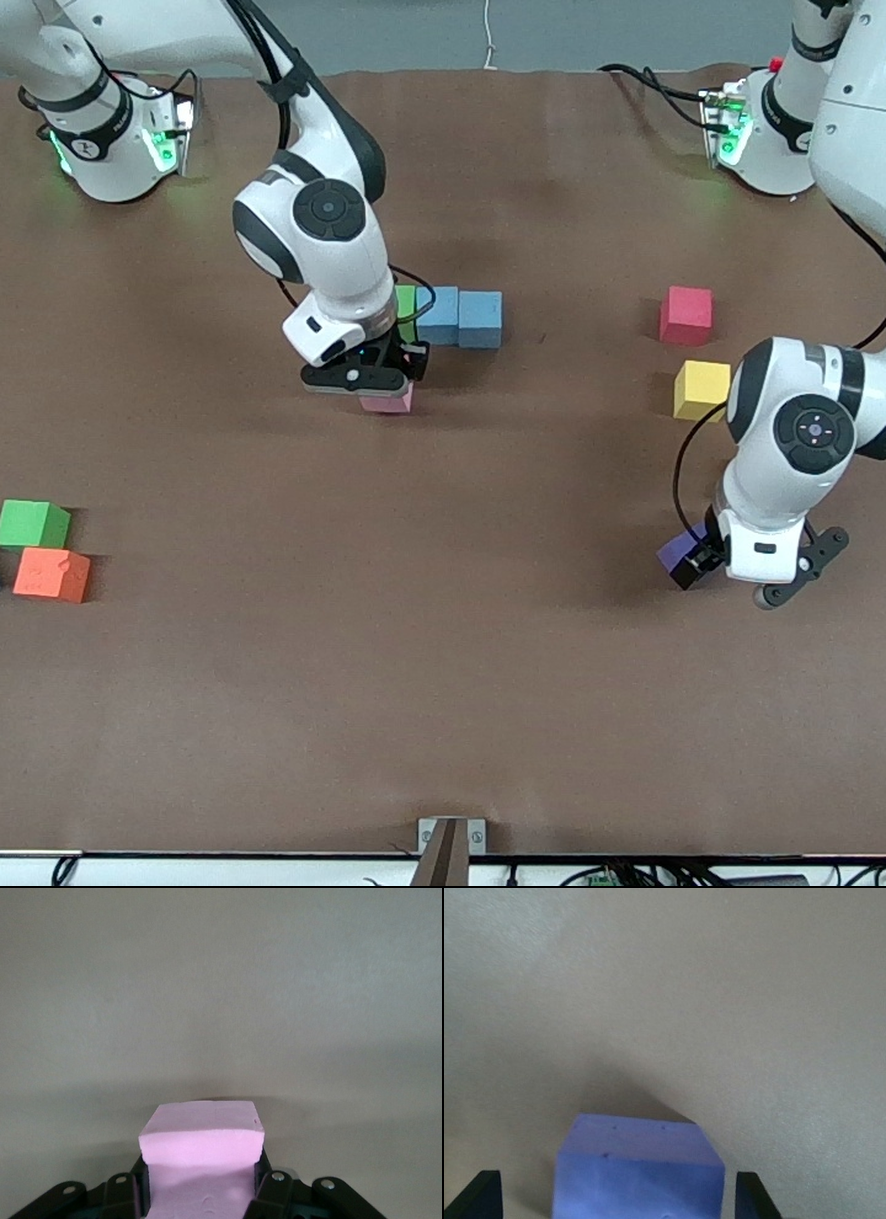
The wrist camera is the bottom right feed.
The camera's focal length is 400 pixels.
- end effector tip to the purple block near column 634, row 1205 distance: 3cm
